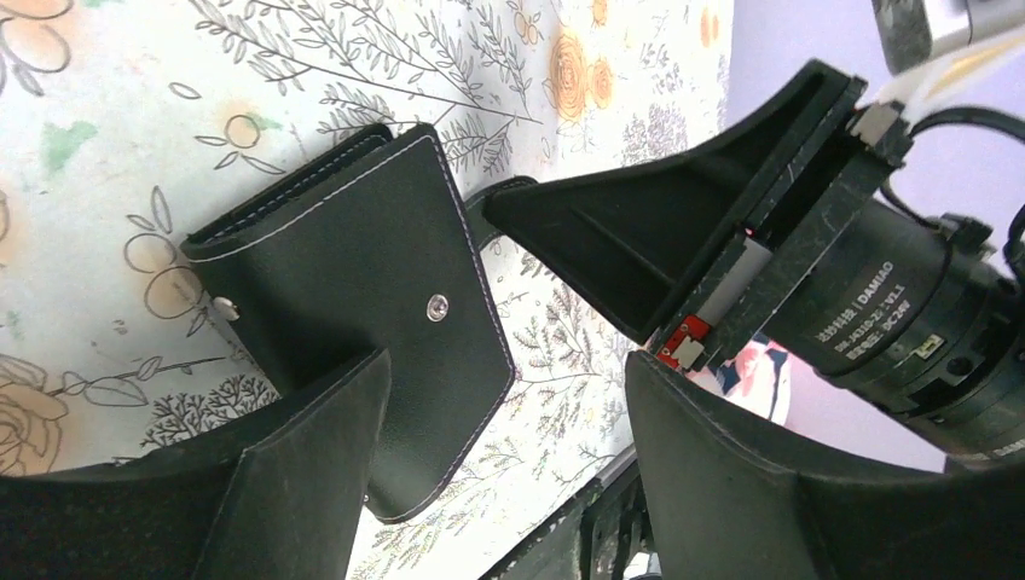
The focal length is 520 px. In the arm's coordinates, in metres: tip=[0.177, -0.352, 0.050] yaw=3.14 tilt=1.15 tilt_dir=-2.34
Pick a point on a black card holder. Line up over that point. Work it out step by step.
Black card holder: at (340, 268)
Where the gripper would land: (425, 345)
Gap right in the image ~ -0.033 m
Gap up in the image ~ 0.027 m
Image right, in the arm's axes = (cos(yaw), sin(yaw)) = (cos(3.14), sin(3.14)) = (-1.000, 0.002)
Image up, in the arm's axes = (-sin(yaw), cos(yaw)) = (-0.002, -1.000)
Move = gap right * image right + gap up * image up = -0.033 * (-1.000, 0.002) + 0.027 * (-0.002, -1.000) = (0.033, -0.027) m
New position = tip + move = (0.177, -0.352) + (0.033, -0.027) = (0.210, -0.379) m
Length of the move = sqrt(0.033**2 + (-0.027)**2) = 0.043 m
Lined up to begin with (within 0.02 m)? 0.043 >= 0.02, so no
